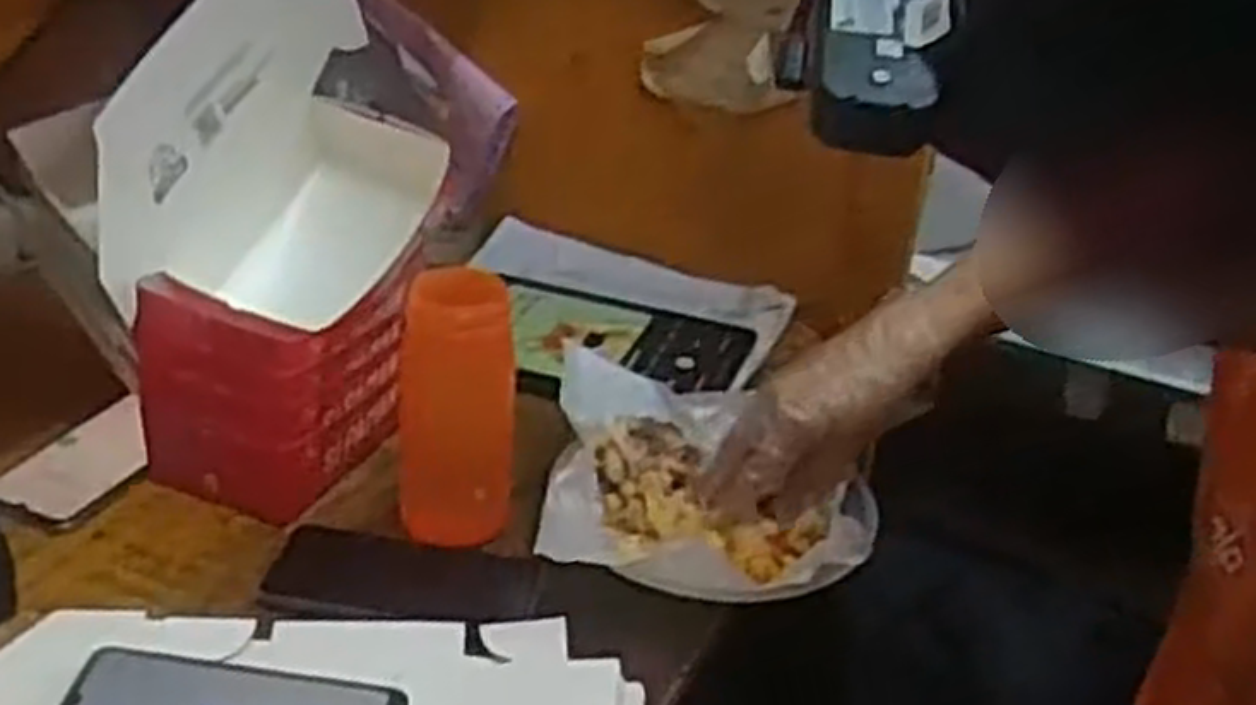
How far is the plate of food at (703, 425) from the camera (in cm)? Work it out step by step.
Endpoints: (557, 457), (873, 546)
True size ≈ 21.9 cm
Apparent size = sqrt((873 - 557)^2 + (546 - 457)^2) = 328 px
Focal length ≈ 1340 px
Depth = focal length * true size / apparent size = 1340 * 21.9 / 328 = 89.5 cm
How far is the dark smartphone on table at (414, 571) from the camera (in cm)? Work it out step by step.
Endpoints: (271, 565), (535, 601)
True size ≈ 16.2 cm
Apparent size = sqrt((535 - 271)^2 + (601 - 565)^2) = 266 px
Depth = focal length * true size / apparent size = 1340 * 16.2 / 266 = 81.6 cm
